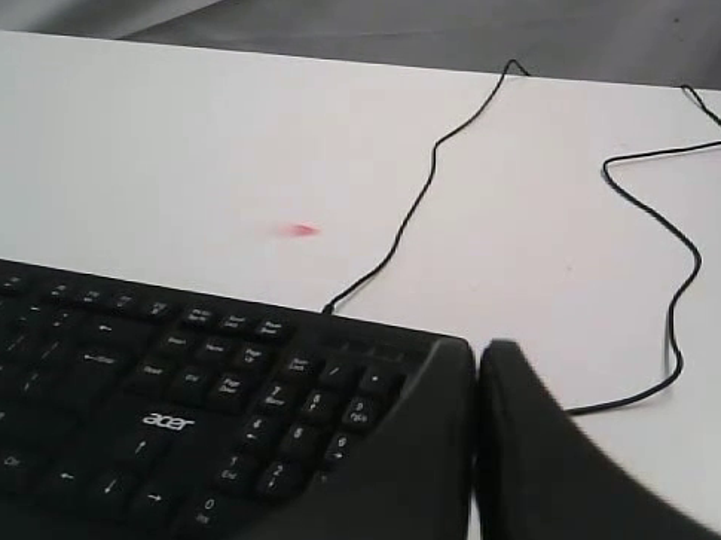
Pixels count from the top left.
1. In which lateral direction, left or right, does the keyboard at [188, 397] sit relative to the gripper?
left
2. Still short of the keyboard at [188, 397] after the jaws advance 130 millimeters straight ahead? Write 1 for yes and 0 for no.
1
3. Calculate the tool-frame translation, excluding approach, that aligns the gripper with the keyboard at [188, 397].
121 millimeters left, then 109 millimeters down
